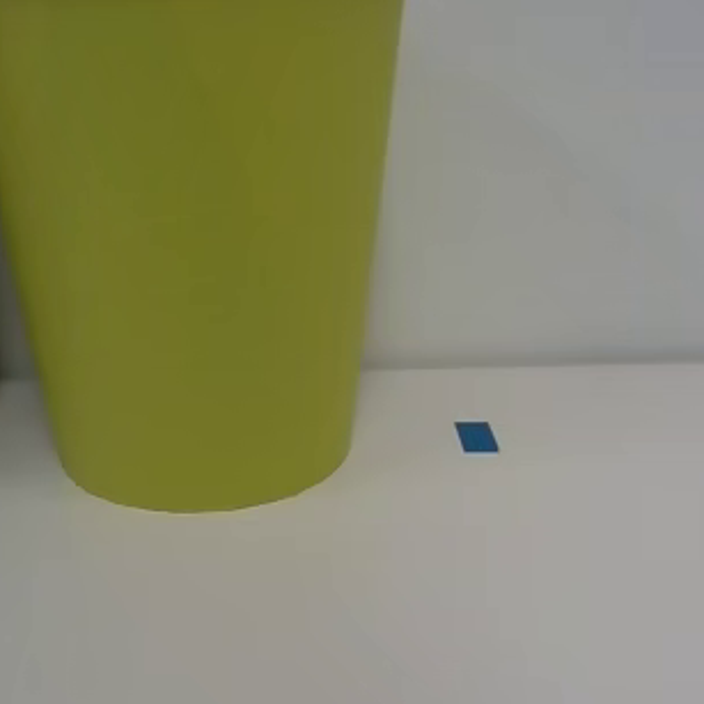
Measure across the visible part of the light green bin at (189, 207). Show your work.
True span ≈ 16.5 cm
Edge pixels: (3, 231), (374, 231)
Span in pixels = 374 - 3 = 371 px
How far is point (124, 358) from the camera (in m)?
0.389
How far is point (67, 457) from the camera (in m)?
0.453
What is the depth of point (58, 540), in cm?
40.9
